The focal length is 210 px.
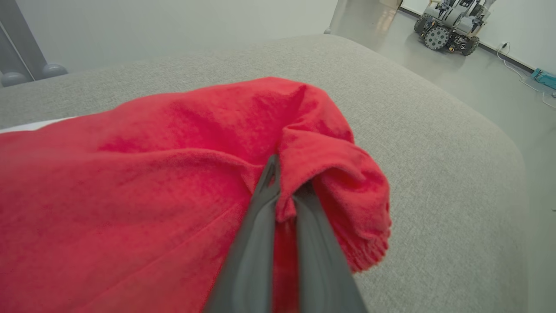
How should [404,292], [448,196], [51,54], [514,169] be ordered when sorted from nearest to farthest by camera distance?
[404,292]
[448,196]
[514,169]
[51,54]

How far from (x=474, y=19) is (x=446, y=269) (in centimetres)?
299.5

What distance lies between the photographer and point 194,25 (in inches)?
21.50

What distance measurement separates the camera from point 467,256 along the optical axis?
17.7cm

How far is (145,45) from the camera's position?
0.50 m

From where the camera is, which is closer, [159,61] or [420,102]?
[159,61]

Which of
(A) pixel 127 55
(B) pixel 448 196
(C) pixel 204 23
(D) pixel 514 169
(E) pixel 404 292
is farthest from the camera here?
(C) pixel 204 23

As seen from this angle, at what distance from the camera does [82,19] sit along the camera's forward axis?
0.40m

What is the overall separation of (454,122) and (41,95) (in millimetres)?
534

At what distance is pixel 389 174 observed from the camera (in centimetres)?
21.6

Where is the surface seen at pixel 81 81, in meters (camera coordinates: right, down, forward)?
(-0.199, -0.069, 0.210)

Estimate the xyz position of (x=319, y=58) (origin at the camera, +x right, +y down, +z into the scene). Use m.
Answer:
(0.082, -0.172, 0.399)

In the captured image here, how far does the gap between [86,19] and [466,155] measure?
700 mm

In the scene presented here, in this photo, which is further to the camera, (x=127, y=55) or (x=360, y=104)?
(x=127, y=55)

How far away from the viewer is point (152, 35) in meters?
0.50

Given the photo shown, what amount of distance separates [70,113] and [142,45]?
419 millimetres

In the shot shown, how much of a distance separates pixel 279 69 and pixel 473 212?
29.4 centimetres

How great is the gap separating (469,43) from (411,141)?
302.4 centimetres

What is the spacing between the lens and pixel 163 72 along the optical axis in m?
0.25

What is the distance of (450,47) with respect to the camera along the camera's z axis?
2.25 metres

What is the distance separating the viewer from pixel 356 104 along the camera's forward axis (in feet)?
0.98

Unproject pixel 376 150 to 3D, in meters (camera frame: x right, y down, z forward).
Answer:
(0.112, 0.002, 0.236)
